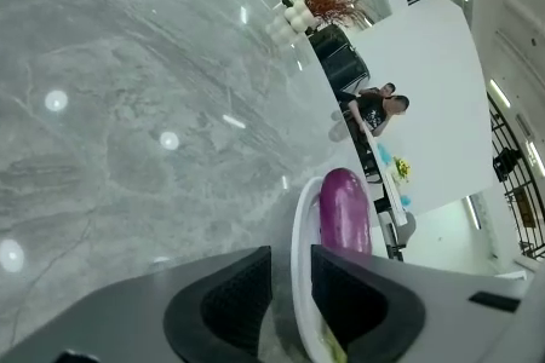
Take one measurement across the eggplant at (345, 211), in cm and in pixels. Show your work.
Real span ≈ 4.6 cm
Edges: (320, 212), (369, 211)
Apparent span = √((369 − 320)² + (212 − 211)²) = 49 px
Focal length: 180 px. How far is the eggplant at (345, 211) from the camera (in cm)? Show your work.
Depth = focal length × real span / apparent span = 180 × 4.6 / 49 = 16.9 cm
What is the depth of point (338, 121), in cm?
49.0
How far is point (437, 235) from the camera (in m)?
3.760
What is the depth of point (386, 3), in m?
3.155
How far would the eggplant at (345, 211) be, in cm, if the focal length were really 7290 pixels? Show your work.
Depth = focal length × real span / apparent span = 7290 × 4.6 / 49 = 684.4 cm
